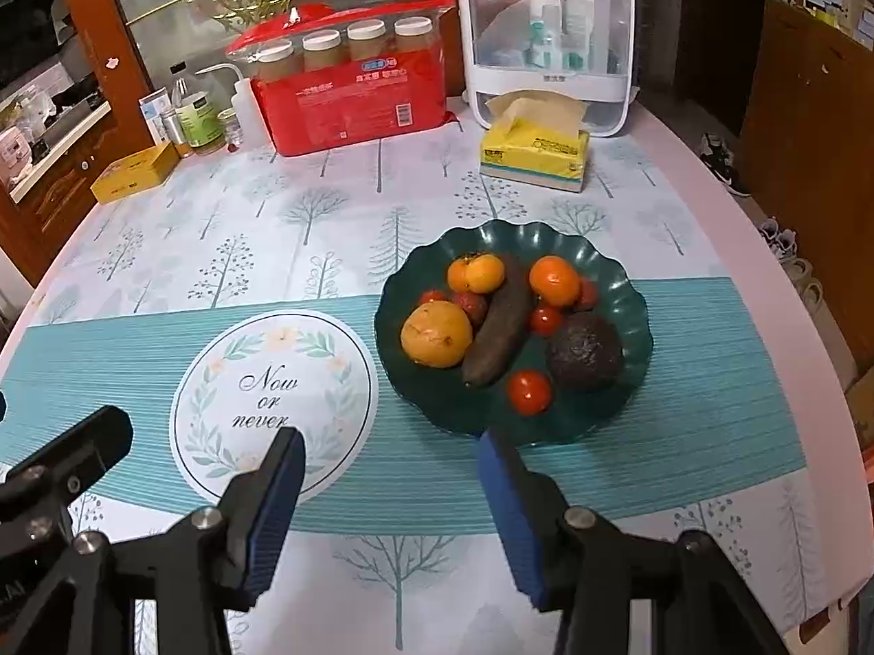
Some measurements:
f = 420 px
Between the yellow tissue box seen at column 147, row 169 and the dark avocado seen at column 586, row 345, the object deeper in the scene is the yellow tissue box.
The depth of the large yellow fruit seen at column 437, row 333 is 31 centimetres.
Going straight from the dark avocado seen at column 586, row 345 to the brown elongated fruit seen at column 498, row 339 covers 7 centimetres.
To fit around the large yellow fruit seen at column 437, row 333, the fingers should spread 5 centimetres.
